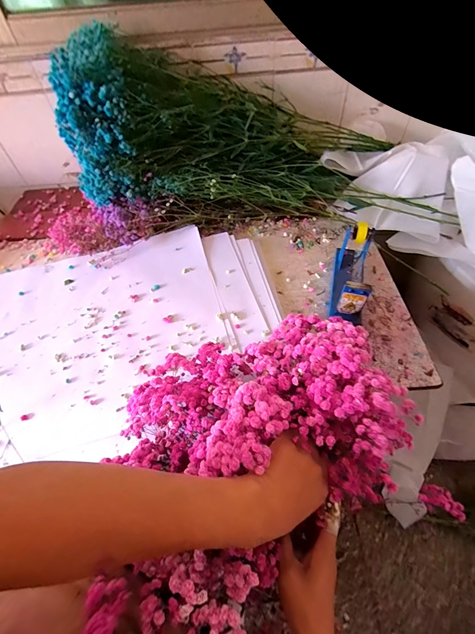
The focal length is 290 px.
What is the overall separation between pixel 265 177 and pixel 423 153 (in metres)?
0.381

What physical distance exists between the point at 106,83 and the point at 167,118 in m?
0.127

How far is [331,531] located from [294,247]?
56.6cm

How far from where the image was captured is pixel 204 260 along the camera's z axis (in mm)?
672

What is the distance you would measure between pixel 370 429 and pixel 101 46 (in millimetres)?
885

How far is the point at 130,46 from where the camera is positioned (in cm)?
67.2

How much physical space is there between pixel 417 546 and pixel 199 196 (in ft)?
3.778

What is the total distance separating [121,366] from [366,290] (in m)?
0.446

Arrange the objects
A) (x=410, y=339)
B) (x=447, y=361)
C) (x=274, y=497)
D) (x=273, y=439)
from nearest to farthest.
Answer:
(x=274, y=497) → (x=273, y=439) → (x=410, y=339) → (x=447, y=361)

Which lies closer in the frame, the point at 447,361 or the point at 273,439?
the point at 273,439

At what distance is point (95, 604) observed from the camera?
0.874 feet

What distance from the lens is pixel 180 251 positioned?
69.4cm

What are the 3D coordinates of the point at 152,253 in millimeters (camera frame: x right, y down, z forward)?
(-204, -153, 693)

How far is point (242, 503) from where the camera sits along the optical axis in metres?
0.262

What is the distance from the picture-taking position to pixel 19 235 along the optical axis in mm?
824

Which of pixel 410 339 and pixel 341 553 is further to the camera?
pixel 341 553

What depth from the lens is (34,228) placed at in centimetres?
81.5

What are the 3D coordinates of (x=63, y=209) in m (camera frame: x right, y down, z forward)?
(-0.529, -0.327, 0.874)

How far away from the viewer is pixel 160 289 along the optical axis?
0.628 meters

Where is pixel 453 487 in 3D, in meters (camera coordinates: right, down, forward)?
(0.694, 0.548, 0.926)

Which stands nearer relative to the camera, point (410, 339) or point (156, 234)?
point (410, 339)

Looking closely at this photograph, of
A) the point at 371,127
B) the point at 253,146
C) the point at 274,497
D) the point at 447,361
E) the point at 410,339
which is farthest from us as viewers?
the point at 447,361

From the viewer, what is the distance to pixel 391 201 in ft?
2.452
